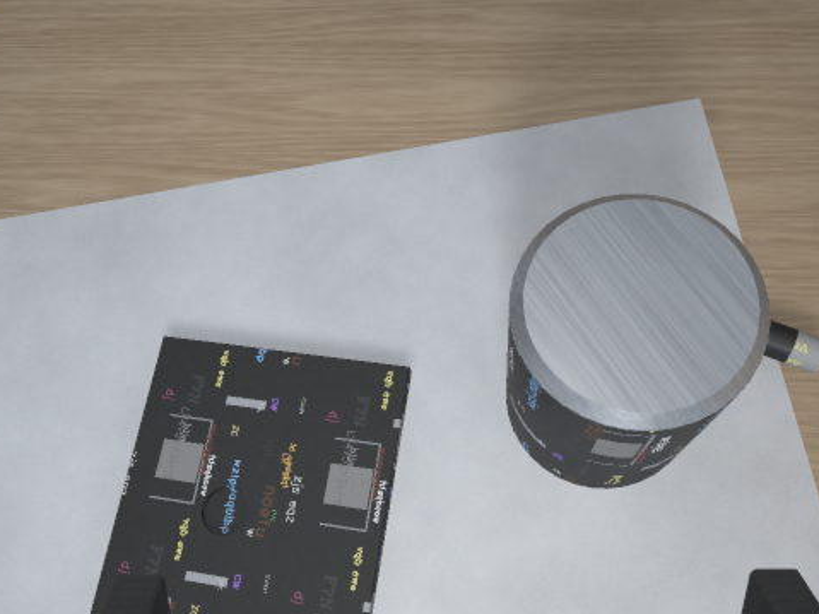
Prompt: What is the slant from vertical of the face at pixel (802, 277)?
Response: ~90°

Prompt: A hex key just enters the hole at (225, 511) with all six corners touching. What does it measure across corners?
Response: ~0.8 inches

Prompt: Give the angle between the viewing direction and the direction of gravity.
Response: ~22°

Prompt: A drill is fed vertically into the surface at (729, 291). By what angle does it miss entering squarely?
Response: ~0°

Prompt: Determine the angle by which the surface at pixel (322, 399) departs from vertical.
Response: ~90°

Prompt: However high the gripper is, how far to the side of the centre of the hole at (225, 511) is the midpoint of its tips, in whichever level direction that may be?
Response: ~4.3 inches

